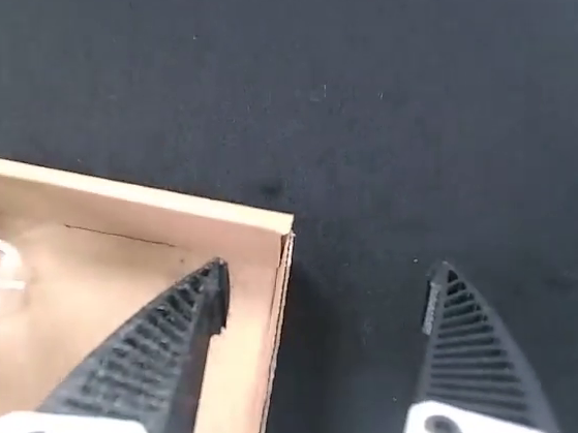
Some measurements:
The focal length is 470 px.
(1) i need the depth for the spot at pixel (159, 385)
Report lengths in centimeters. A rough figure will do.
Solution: It's roughly 9 centimeters from the lens.
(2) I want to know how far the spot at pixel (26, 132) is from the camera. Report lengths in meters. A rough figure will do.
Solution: Maybe 0.23 meters.
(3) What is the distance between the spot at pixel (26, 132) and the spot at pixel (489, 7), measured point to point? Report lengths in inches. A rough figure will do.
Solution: Around 10 inches.
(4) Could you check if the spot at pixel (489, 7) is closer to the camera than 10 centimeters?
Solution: No
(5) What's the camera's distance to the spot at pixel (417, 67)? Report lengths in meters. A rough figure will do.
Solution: It's about 0.25 meters away.
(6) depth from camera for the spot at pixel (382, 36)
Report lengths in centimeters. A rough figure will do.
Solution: Depth: 25 centimeters.
